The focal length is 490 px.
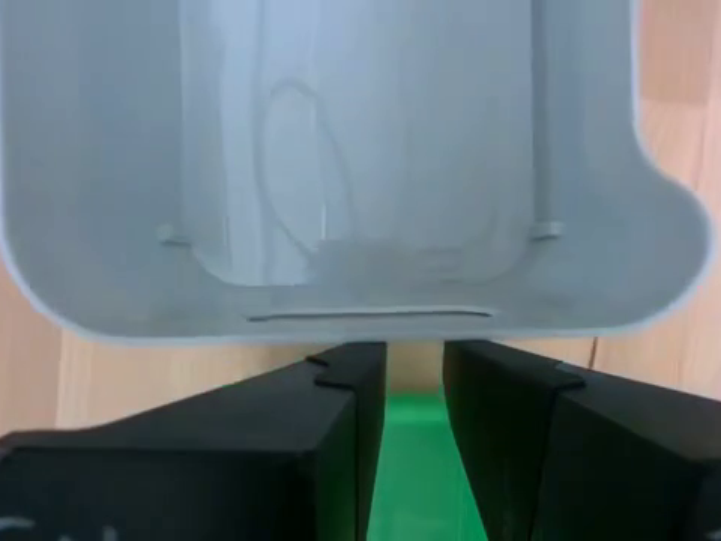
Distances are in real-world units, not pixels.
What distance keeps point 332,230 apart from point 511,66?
10.1 cm

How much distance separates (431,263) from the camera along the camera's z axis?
0.203 meters

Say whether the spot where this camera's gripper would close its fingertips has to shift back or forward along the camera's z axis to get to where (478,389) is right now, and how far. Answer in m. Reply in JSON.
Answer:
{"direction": "back", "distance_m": 0.026}

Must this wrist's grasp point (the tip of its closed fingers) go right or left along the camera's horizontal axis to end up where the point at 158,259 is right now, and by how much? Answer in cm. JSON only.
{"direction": "left", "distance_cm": 8.5}

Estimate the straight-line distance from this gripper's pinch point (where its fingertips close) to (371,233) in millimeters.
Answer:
101

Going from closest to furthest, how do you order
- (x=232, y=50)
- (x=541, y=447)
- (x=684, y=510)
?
(x=684, y=510) < (x=541, y=447) < (x=232, y=50)

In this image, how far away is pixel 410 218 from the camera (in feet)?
0.668

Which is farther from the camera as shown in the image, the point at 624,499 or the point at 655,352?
the point at 655,352

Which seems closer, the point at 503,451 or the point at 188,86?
the point at 503,451

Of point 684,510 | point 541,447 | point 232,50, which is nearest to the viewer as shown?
point 684,510

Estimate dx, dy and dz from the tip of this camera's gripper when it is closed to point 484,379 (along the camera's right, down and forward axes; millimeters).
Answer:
(8, -2, -28)

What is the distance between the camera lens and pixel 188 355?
8.31 inches

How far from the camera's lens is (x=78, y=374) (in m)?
0.210

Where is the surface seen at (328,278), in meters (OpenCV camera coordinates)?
(-0.013, 0.003, 0.203)

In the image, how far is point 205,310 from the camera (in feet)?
0.575

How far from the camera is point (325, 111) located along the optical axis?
0.663 feet

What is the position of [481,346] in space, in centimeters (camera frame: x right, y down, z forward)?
(2.2, 1.4, 8.8)

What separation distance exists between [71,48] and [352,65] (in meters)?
0.102

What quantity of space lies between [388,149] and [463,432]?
0.139 metres

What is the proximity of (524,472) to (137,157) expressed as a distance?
0.525ft

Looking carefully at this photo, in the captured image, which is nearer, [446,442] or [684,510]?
[684,510]

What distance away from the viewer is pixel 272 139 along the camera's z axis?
7.96 inches

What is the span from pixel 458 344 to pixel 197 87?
162 millimetres

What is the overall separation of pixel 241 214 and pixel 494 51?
0.125m

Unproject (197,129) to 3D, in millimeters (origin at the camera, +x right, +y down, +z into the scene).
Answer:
(-67, -57, 200)

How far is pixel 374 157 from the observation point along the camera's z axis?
0.666 feet

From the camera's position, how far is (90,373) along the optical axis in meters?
0.210
